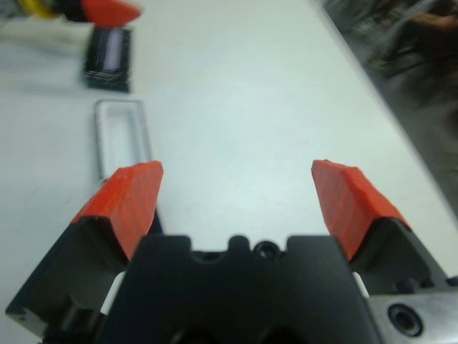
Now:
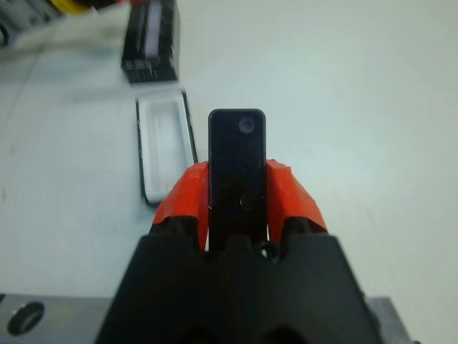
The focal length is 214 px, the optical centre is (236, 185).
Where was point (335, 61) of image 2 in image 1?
[252, 103]
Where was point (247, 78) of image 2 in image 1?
[189, 102]
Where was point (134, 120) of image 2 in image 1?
[88, 117]
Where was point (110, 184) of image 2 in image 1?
[63, 169]
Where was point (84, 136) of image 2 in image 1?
[36, 125]
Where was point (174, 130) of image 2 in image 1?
[129, 131]
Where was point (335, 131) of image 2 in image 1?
[249, 149]
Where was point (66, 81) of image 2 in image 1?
[17, 72]
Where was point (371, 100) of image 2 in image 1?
[272, 132]
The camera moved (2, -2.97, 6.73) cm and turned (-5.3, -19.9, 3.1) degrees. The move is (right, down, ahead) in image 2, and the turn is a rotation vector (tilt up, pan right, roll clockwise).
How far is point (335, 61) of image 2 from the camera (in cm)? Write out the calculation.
Same point in image 1: (252, 103)
Lens distortion: small
With the camera's turn undone = (252, 103) rotated by (5.3, 19.9, -3.1) degrees = (329, 67)
Disparity in x = 329 - 335 = -6 px, too small to triangulate
Estimated depth ≈ 24.7 cm
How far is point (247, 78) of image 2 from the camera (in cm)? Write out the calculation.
Same point in image 1: (189, 102)
Lens distortion: small
With the camera's turn undone = (189, 102) rotated by (5.3, 19.9, -3.1) degrees = (259, 81)
Disparity in x = 259 - 247 = 12 px
Pixels from centre = 259 - 236 = 23 px
Depth = (focal length × move right - pixels from centre × move ahead) / disparity = (214 × 2 - 23 × 6.73) / 12 = (428 - 154.79) / 12 = 273.21 / 12 = 22.8 cm
